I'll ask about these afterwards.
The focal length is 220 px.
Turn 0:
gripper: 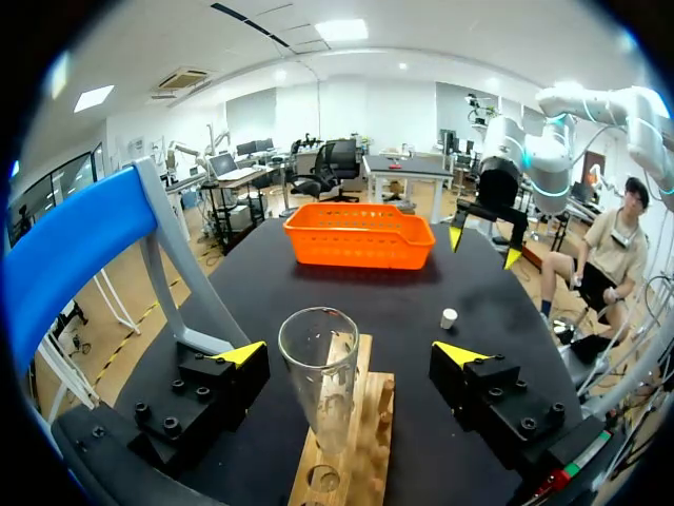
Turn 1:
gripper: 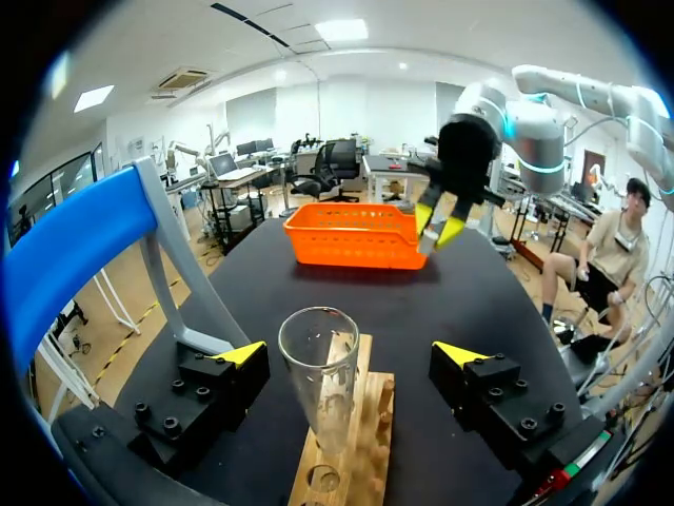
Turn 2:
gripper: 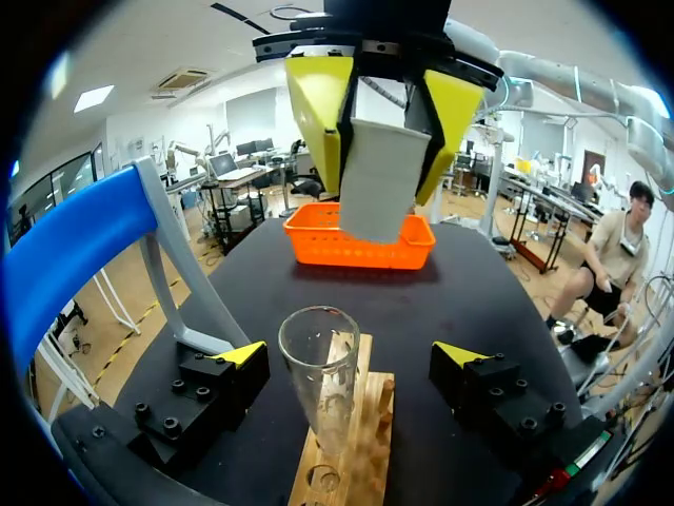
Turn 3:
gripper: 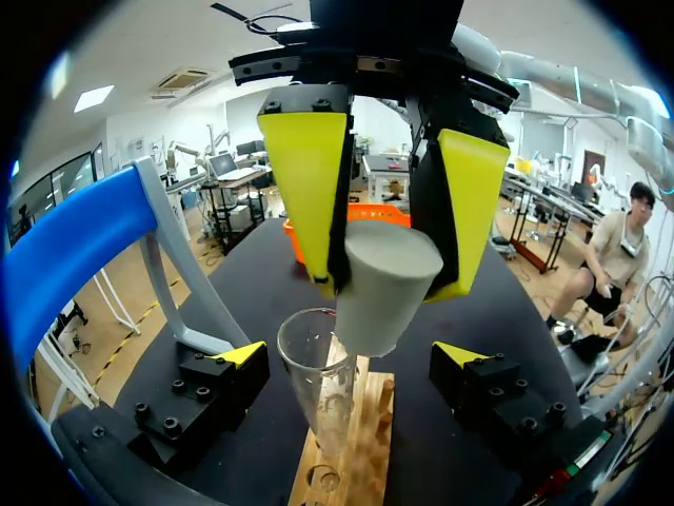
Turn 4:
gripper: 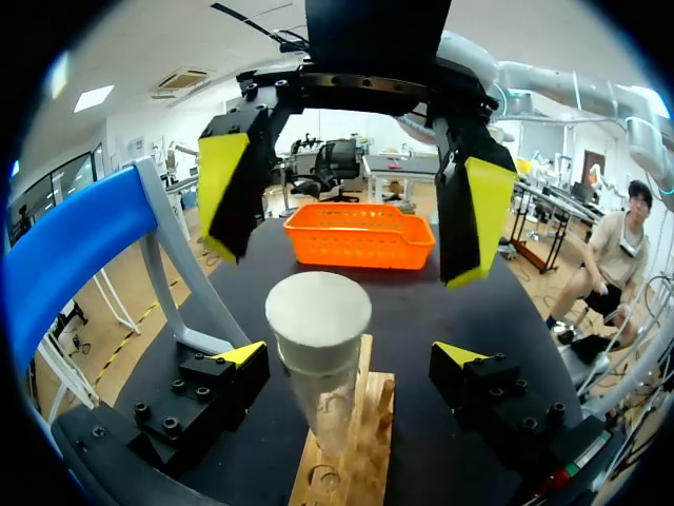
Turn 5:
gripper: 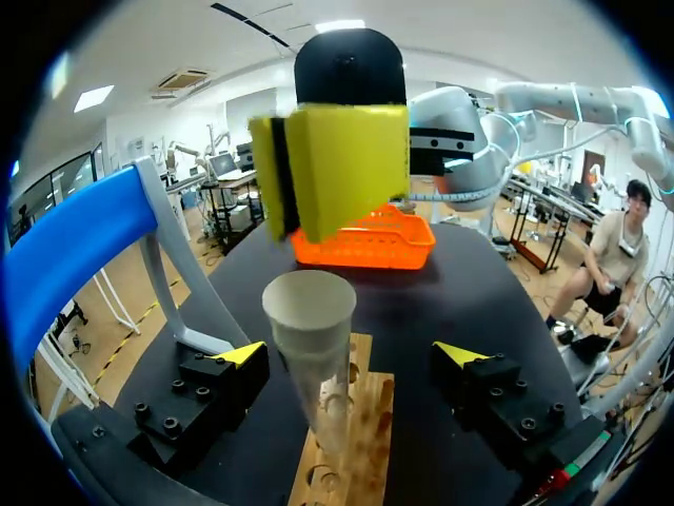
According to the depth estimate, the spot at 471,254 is 49.0 cm from the camera.
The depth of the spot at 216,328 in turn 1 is 31.0 cm.
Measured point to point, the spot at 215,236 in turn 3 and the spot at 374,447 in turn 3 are 284.7 cm apart.
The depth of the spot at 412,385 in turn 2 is 23.5 cm.
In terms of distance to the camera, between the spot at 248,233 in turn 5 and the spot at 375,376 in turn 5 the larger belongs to the spot at 248,233 in turn 5.
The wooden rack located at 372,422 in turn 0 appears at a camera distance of 18.5 cm.
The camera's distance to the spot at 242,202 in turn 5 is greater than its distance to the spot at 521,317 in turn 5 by 229.0 cm.
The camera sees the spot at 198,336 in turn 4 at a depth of 27.6 cm.
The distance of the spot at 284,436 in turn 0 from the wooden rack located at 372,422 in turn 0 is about 9.6 cm.
